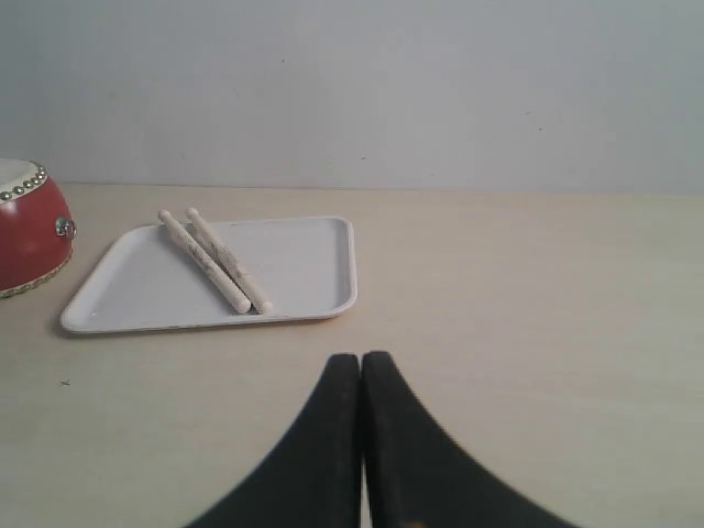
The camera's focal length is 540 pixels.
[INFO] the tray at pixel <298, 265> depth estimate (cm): 55
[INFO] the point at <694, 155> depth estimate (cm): 62
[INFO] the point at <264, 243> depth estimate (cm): 60
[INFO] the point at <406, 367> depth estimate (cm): 42
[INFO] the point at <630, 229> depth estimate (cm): 61
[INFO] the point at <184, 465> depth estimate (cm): 35
